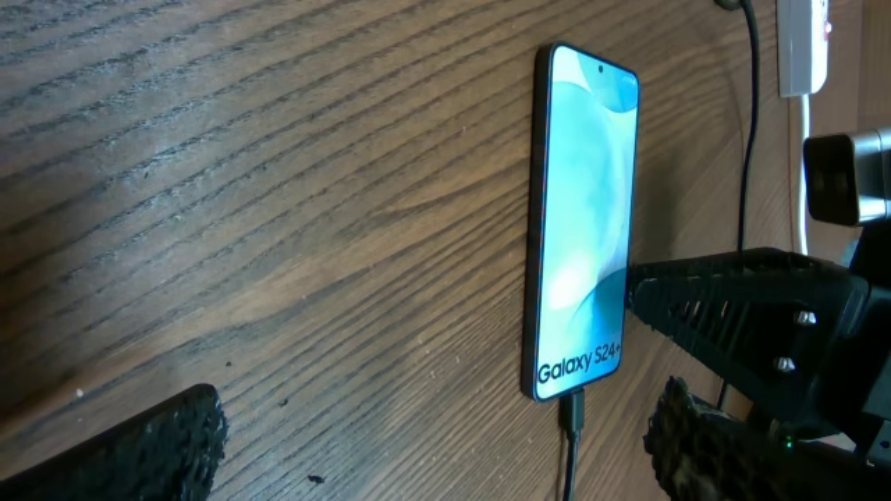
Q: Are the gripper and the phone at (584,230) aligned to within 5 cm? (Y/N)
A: N
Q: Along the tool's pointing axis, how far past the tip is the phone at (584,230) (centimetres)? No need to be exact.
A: 12 cm
